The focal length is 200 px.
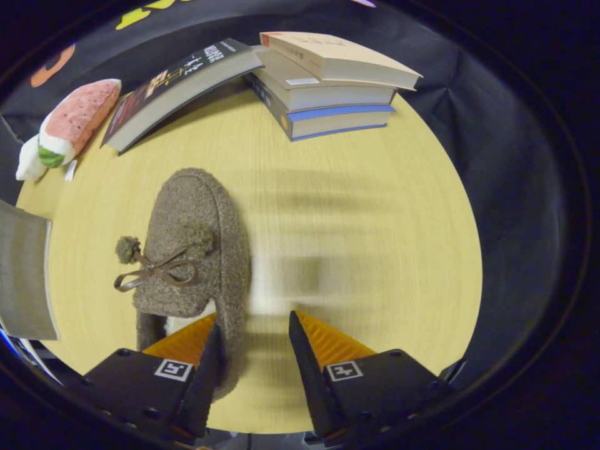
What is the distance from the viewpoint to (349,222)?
205 millimetres

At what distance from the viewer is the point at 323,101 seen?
0.641 ft

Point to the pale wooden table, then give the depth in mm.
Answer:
(360, 207), 214 mm

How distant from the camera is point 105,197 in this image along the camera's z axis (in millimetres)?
177

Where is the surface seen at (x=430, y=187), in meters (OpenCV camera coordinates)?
(0.196, -0.062, 0.246)

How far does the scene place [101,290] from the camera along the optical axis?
13.6cm

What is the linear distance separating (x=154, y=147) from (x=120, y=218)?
5.14 inches

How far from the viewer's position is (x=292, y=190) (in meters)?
0.21

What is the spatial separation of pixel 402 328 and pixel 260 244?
0.19 metres

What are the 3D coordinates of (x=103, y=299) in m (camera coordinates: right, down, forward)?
(-0.226, 0.104, 0.132)

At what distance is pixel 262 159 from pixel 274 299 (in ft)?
0.57

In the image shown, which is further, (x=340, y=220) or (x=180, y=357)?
(x=340, y=220)

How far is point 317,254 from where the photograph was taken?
0.617ft

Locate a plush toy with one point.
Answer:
(69, 124)

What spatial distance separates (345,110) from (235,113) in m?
0.16

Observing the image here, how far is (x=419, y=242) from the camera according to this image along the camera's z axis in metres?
0.21

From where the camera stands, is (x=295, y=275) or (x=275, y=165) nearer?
(x=295, y=275)

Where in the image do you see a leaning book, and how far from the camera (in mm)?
(179,87), 155 mm

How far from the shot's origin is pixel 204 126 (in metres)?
0.23

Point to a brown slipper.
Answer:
(195, 244)

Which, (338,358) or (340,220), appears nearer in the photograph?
(338,358)

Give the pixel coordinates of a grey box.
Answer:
(17, 269)
